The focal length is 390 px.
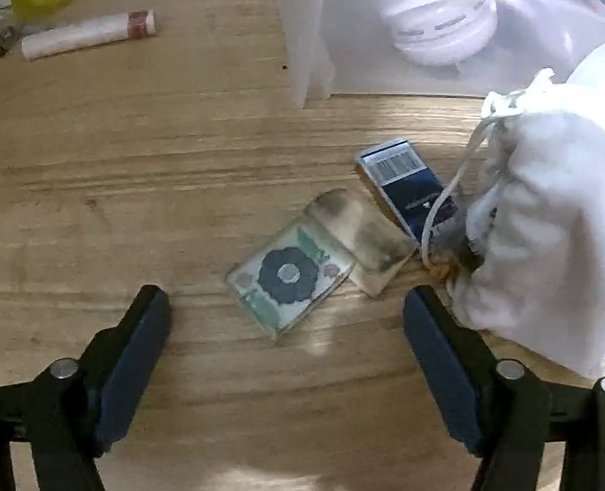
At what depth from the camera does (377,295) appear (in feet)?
0.449

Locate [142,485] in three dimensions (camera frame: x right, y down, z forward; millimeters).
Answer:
(-49, 79, 99)

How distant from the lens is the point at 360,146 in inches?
6.52

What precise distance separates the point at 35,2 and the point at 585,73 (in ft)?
1.117

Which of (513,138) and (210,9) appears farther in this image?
(210,9)

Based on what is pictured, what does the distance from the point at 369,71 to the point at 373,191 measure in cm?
5.7

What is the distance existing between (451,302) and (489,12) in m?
0.124

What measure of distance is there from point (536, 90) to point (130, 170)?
151 millimetres

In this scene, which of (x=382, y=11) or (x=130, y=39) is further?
(x=130, y=39)

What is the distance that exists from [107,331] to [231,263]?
0.181ft

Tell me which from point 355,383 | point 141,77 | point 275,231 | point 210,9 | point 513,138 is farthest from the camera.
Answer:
point 210,9

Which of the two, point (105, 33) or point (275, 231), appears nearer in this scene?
point (275, 231)

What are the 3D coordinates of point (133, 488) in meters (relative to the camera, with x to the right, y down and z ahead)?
(-0.052, 0.080, 0.098)

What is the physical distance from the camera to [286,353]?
0.125 metres

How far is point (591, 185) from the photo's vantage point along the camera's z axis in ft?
0.259

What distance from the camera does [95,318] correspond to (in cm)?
12.0

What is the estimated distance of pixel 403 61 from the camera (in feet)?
0.518

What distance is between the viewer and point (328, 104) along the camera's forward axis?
174 millimetres

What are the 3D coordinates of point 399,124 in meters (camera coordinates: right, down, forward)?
(0.047, -0.057, 0.174)

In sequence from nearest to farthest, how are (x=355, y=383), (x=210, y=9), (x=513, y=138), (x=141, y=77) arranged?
(x=513, y=138) < (x=355, y=383) < (x=141, y=77) < (x=210, y=9)

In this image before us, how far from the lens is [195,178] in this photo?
5.84 inches

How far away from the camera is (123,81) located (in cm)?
16.6

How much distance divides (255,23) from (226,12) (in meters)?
0.022
